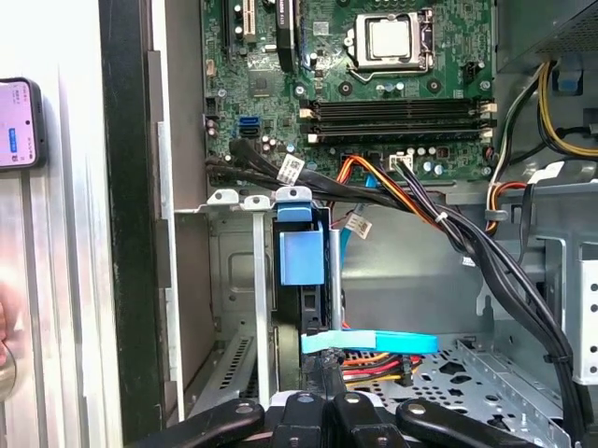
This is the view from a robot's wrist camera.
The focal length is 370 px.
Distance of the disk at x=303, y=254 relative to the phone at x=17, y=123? ~30.7 cm
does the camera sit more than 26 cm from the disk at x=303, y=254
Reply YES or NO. NO
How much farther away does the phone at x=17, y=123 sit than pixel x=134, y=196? ~16.0 cm
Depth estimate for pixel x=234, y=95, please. ~31.5 cm
